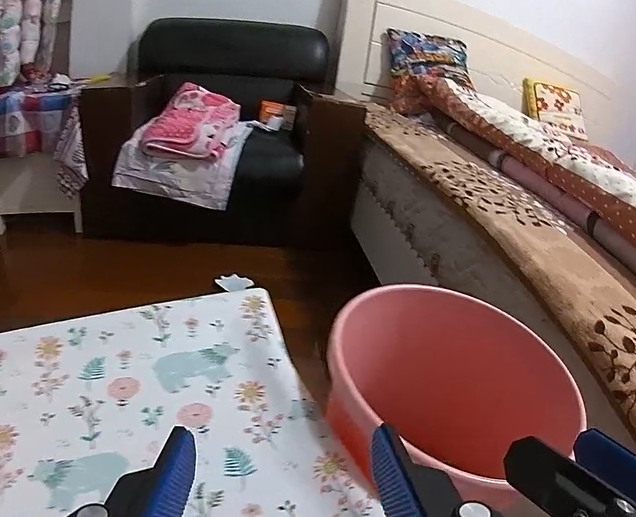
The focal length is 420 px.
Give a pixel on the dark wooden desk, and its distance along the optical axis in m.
Not in this picture.
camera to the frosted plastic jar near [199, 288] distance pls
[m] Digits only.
Not in frame.
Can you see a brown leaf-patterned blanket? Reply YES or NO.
YES.
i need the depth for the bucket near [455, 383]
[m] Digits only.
0.41
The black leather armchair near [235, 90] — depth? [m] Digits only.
1.55
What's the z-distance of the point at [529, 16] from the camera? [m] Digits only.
1.74
